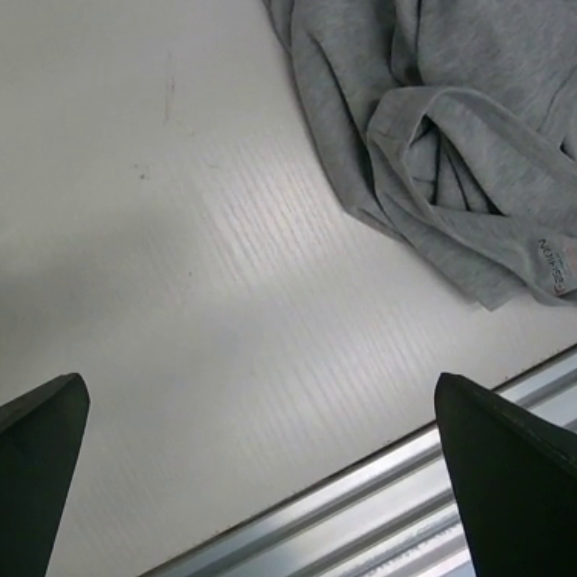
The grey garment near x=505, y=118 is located 0.224 metres from the end effector's fingertips.
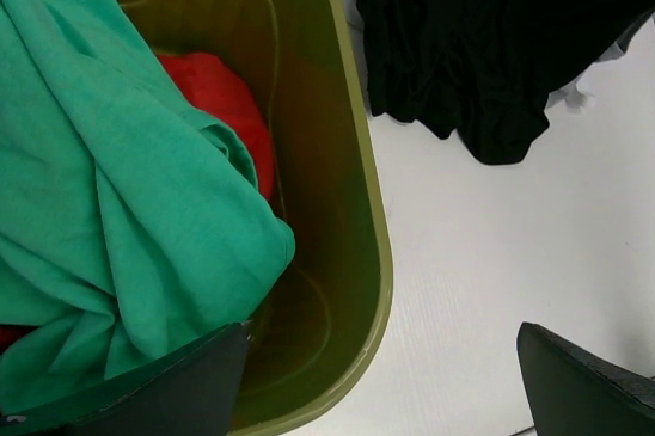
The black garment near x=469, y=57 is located 0.403 metres from the end effector's fingertips.
